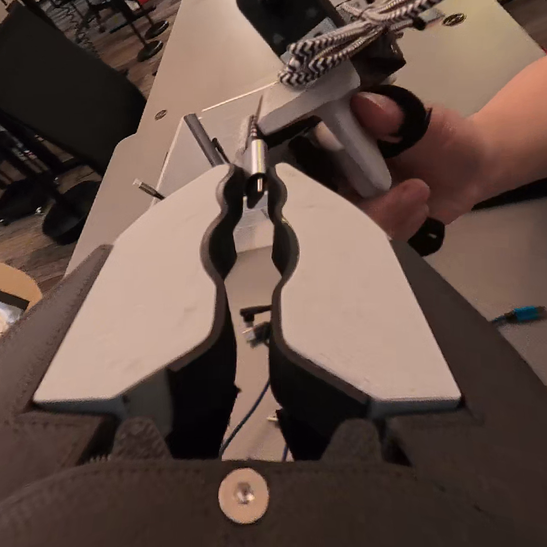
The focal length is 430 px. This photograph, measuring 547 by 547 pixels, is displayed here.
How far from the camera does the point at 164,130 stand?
0.84 meters

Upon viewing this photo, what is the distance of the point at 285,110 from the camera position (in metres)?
0.14

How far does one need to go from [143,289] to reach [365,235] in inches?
1.95

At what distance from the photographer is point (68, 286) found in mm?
84

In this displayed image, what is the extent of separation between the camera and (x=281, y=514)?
0.05m

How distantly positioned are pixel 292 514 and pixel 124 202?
76.1 cm

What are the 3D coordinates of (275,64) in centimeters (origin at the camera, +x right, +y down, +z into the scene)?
(0.1, -45.2, 84.5)

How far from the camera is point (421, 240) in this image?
25.0 cm

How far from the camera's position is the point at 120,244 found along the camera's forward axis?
0.09 meters

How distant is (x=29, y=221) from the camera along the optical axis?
95.66 inches

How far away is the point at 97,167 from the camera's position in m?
0.99

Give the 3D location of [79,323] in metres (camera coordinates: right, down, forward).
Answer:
(-0.035, 0.008, 0.077)

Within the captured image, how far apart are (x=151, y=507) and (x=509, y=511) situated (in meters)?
0.04

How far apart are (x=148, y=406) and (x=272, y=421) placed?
37.2cm

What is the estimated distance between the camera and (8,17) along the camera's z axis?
3.147 feet

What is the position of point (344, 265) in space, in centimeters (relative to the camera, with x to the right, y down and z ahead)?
(1.4, -0.3, 9.0)
